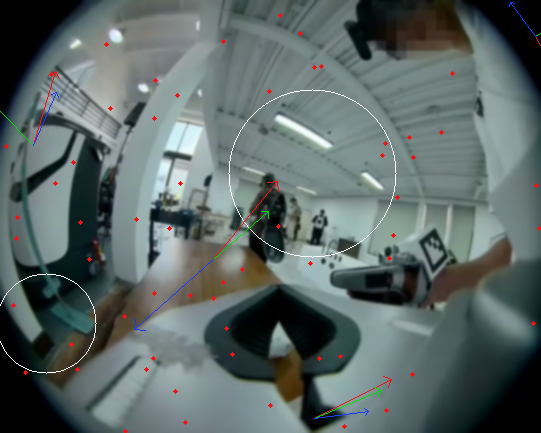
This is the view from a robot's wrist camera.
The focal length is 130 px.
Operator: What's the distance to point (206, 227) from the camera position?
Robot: 4.07 m
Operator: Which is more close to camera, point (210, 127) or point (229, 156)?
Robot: Point (210, 127)
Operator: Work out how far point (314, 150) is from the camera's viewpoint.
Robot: 2.87 m
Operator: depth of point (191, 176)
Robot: 4.99 m
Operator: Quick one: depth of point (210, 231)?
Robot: 3.97 m
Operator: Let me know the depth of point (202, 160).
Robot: 5.04 m
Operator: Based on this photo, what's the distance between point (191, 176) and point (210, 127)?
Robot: 3.52 m
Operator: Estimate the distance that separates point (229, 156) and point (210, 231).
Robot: 2.62 m
